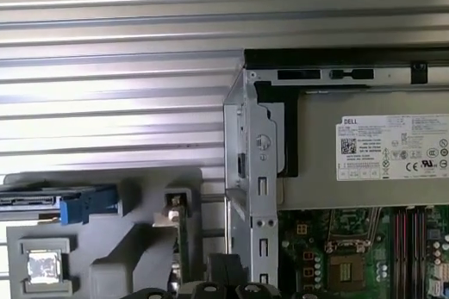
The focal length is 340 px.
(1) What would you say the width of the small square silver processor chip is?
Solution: Approx. 3.5 cm
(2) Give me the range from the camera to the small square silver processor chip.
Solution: Approx. 36.3 cm
